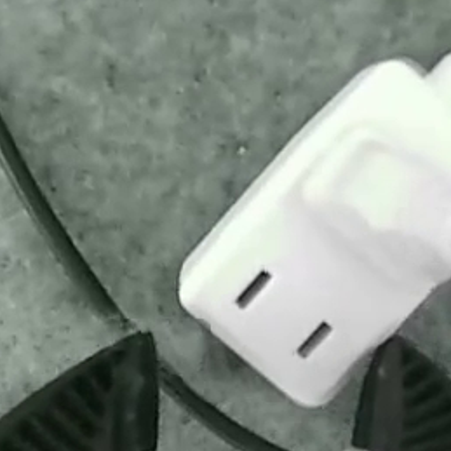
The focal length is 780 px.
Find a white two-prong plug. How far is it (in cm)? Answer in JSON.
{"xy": [343, 235], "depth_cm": 11.9}
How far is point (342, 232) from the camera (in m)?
0.12
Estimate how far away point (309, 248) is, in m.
0.12
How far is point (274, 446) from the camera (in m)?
0.14
